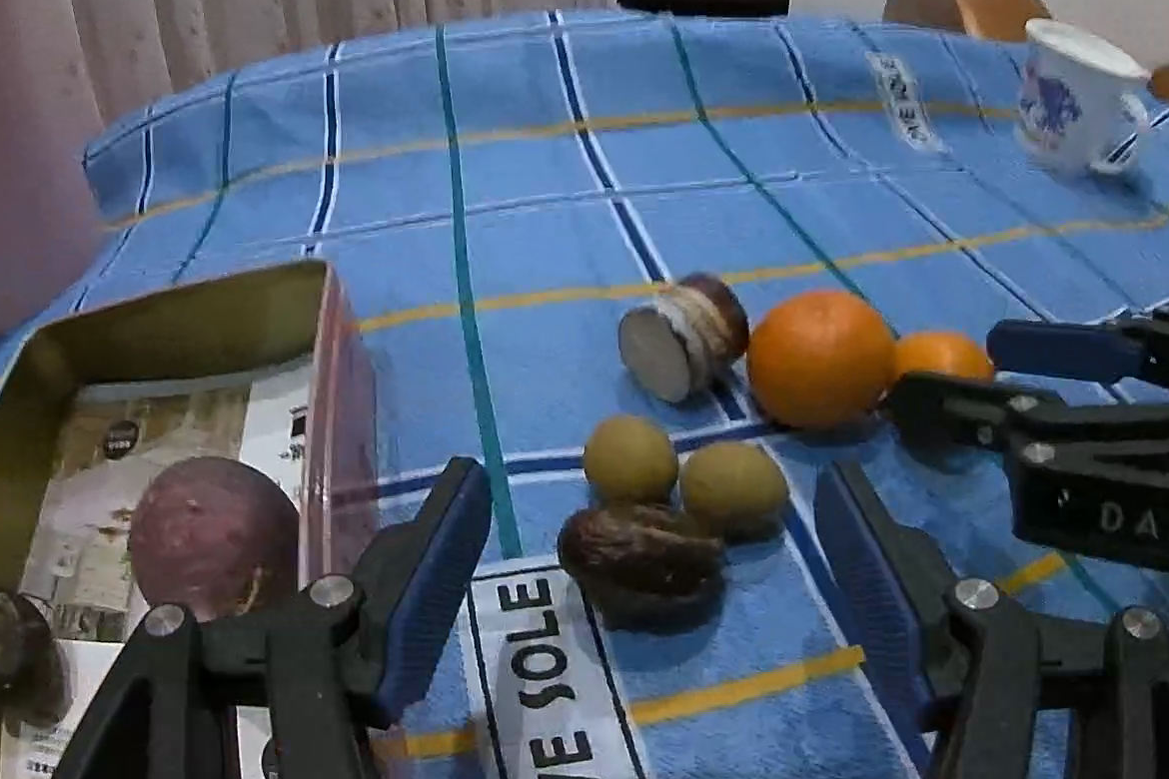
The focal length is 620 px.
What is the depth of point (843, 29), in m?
0.41
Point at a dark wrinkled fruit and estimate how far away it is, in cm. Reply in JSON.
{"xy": [639, 561], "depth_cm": 12.3}
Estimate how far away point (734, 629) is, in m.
0.14
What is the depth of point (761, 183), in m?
0.32
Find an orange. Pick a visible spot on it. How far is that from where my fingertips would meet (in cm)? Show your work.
Where the fingertips would meet: at (647, 470), depth ~ 13.1 cm
Orange: at (822, 354), depth ~ 17.6 cm
Forward = object depth - fingertip depth = 17.6 - 13.1 = 4.5 cm
Right of the fingertips ~ 5.2 cm
Down from the fingertips ~ -2.2 cm
Distance = sqrt(forward**2 + right**2 + down**2) = sqrt(4.5**2 + 5.2**2 + (-2.2)**2) = 7.2 cm
